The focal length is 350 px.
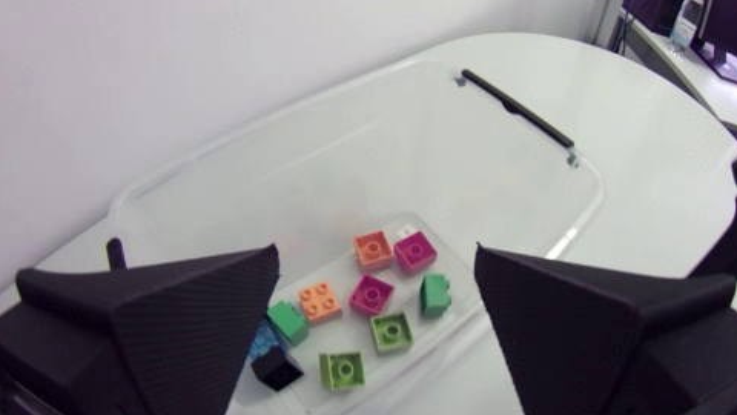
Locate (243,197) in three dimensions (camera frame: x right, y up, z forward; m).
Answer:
(-0.182, 0.012, 0.486)

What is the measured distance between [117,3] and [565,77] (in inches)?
33.35

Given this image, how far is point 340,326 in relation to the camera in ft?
1.17

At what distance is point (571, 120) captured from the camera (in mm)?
580

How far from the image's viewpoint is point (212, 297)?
71 millimetres

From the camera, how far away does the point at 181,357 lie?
60 mm

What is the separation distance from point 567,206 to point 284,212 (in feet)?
1.35

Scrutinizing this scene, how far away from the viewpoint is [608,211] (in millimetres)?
466

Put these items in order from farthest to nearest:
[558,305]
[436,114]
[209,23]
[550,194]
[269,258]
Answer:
[436,114] > [550,194] > [209,23] > [269,258] > [558,305]

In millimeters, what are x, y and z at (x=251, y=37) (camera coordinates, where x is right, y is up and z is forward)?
(-175, 245, 447)

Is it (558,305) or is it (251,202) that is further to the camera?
(251,202)

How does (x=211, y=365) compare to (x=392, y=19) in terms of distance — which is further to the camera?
(x=392, y=19)

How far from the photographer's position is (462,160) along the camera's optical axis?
0.50 meters

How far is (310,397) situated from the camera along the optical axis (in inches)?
10.40

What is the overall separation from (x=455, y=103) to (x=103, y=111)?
1.795 ft

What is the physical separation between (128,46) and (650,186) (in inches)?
34.37

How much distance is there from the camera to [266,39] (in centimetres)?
46.3
